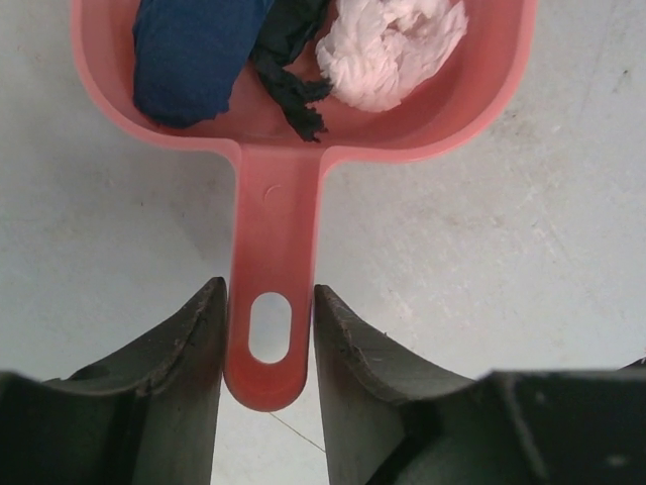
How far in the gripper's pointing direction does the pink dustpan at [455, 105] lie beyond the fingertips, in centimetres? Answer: Approximately 3.2 cm.
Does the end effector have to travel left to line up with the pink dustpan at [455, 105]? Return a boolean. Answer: false
